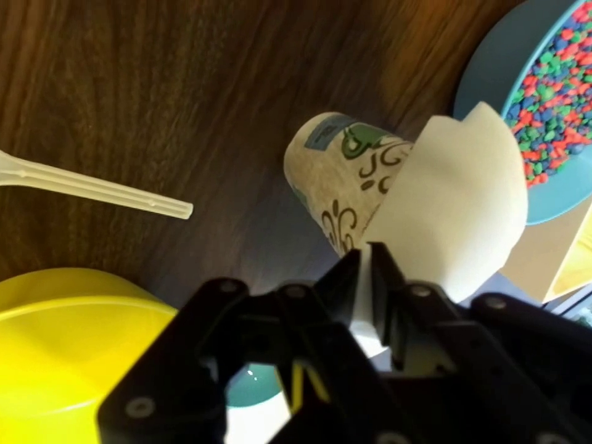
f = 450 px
is the camera less than 0.077 m away from the surface at (500,231)
Reply YES or NO.
=> NO
is the camera less than 0.2 m away from the surface at (199,345)
Reply YES or NO.
=> YES
is the camera less than 0.4 m away from the surface at (427,111)
Reply YES or NO.
=> YES
is the camera less than 0.1 m away from the surface at (499,59)
Reply YES or NO.
=> NO
is the camera less than 0.21 m away from the surface at (367,40)
Reply YES or NO.
=> NO
is the camera less than 0.08 m away from the surface at (28,117)
Reply YES or NO.
=> NO
